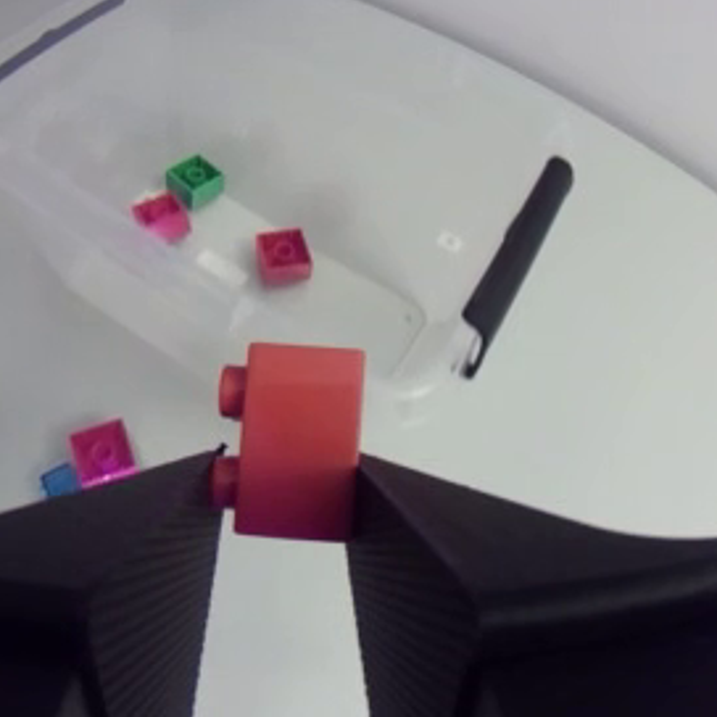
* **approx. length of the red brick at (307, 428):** 34mm
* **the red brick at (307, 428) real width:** 20mm
